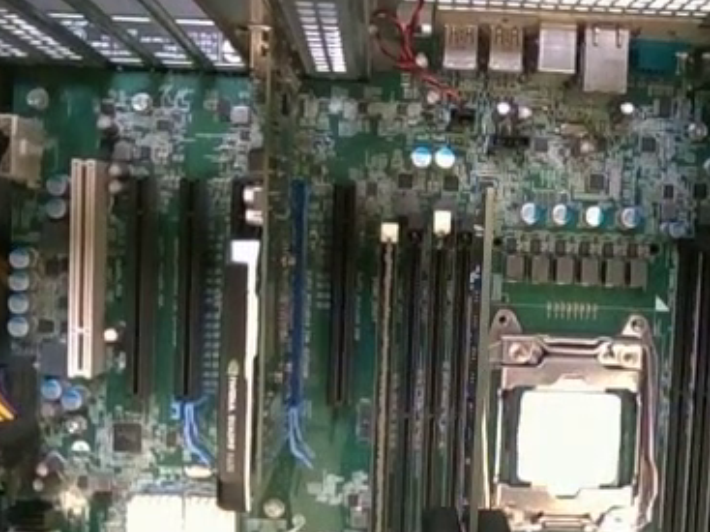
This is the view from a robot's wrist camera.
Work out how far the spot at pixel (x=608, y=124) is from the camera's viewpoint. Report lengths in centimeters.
31

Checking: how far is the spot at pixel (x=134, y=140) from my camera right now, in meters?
0.32

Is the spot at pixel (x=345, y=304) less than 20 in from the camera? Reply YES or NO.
YES

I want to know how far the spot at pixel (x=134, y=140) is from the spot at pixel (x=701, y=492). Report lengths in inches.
11

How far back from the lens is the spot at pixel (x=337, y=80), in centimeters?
32

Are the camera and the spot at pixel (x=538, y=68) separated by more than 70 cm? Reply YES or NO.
NO

